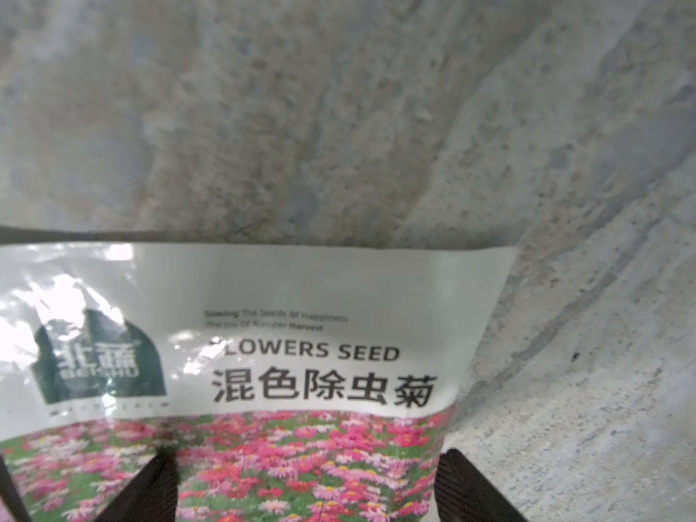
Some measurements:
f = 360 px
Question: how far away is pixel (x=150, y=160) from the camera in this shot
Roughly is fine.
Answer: About 57 millimetres.

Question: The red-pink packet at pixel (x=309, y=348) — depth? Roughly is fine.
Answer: About 81 millimetres.

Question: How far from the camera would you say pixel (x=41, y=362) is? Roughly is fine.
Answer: About 67 millimetres.

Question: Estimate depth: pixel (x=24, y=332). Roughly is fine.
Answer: About 63 millimetres.

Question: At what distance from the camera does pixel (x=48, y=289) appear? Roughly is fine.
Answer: About 62 millimetres.

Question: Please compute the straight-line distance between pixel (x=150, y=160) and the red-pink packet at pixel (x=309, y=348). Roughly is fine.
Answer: About 48 millimetres.

